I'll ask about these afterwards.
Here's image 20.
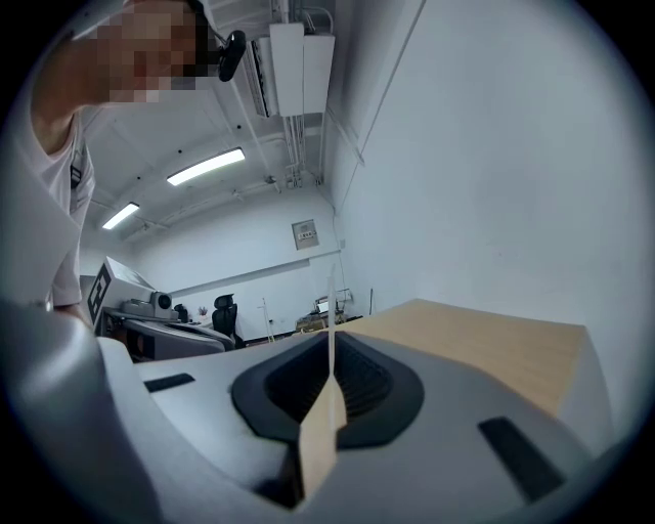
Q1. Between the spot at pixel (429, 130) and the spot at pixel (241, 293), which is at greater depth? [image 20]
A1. The spot at pixel (241, 293).

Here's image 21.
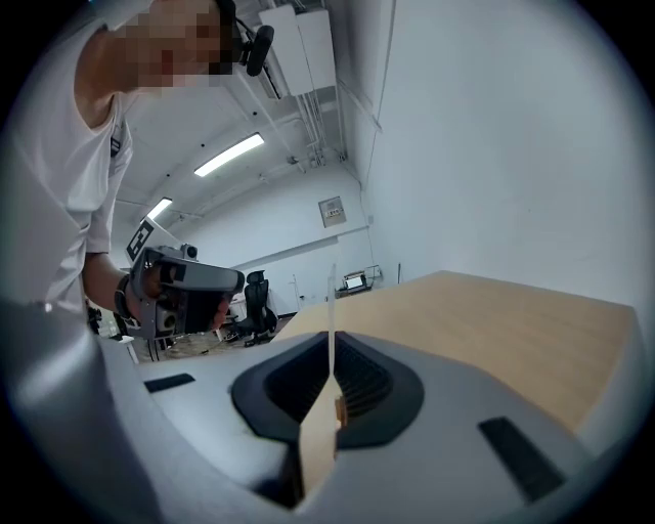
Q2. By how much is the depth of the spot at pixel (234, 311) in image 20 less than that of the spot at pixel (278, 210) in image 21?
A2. 1.26 m.

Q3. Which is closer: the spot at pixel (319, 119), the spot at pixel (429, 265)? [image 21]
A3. The spot at pixel (429, 265).

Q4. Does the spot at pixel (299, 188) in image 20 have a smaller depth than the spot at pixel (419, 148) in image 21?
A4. No.

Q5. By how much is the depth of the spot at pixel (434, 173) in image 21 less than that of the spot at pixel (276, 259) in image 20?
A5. 2.10 m.

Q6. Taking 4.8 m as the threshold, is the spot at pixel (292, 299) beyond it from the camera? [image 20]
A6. No.

